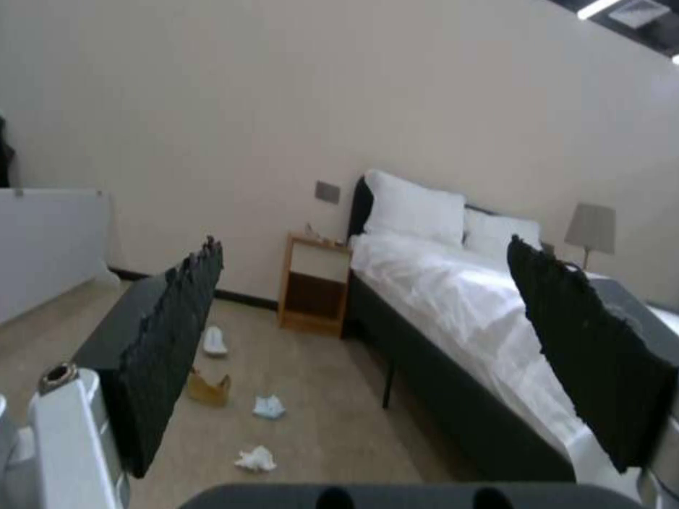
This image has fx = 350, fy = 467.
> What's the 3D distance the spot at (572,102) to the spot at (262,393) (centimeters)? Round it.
I get 287 centimeters.
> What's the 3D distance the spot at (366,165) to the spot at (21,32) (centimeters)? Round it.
I get 216 centimeters.
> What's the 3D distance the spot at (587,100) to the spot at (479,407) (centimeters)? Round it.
I get 269 centimeters.
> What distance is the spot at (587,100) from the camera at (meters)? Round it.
It's roughly 2.80 meters from the lens.
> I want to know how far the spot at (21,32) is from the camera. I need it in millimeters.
Roughly 2041 millimeters.
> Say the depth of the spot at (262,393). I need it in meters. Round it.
It's about 1.44 meters away.
